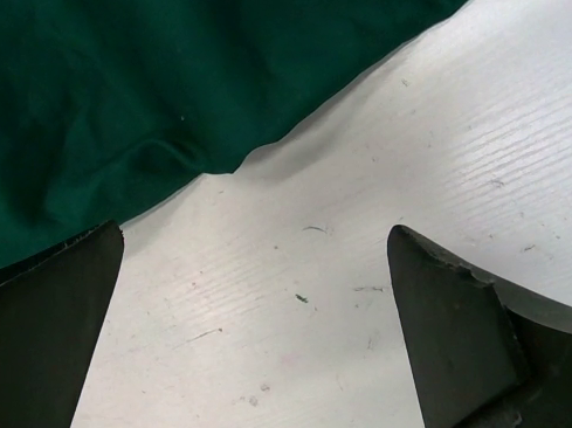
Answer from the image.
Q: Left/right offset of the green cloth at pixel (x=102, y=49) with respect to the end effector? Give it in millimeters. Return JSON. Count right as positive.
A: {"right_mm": -86}
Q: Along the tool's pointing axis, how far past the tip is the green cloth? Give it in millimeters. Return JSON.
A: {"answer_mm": 128}
